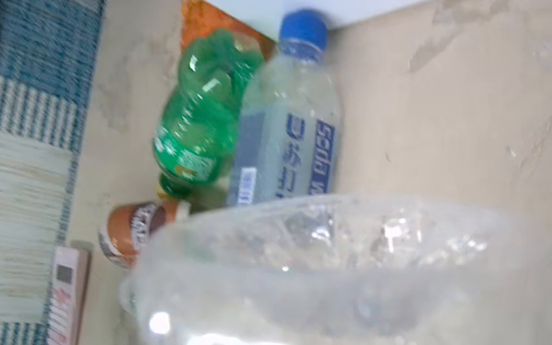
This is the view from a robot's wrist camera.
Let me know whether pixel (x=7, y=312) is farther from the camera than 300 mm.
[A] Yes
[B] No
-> A
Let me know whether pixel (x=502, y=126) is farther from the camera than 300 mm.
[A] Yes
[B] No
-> B
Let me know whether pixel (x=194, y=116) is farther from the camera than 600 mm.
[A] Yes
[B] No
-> B
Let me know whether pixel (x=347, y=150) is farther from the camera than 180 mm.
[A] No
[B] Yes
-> B
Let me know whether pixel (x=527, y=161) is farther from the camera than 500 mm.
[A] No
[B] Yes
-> A
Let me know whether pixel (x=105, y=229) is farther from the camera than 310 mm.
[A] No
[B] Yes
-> B
